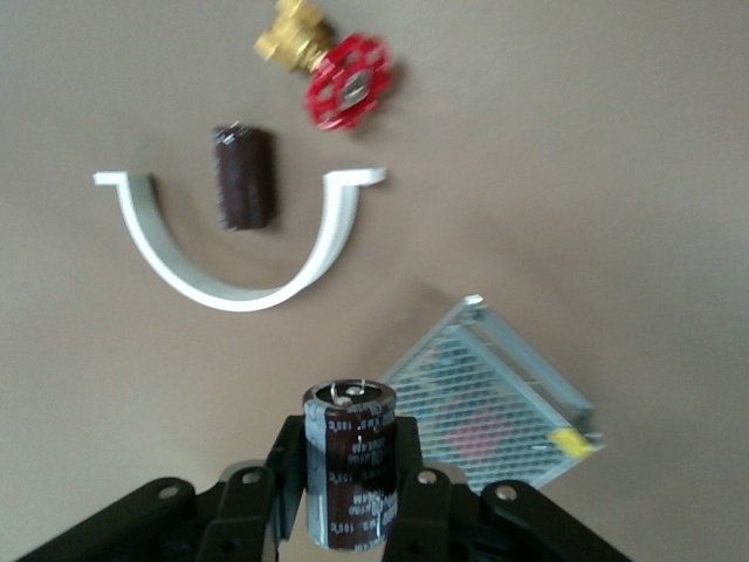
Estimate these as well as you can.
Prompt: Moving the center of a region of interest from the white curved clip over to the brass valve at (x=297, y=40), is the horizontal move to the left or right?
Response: right

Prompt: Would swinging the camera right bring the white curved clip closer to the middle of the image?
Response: no

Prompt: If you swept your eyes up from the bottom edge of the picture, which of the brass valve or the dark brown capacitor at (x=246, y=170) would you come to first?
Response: the dark brown capacitor

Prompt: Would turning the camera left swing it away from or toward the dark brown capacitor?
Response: toward

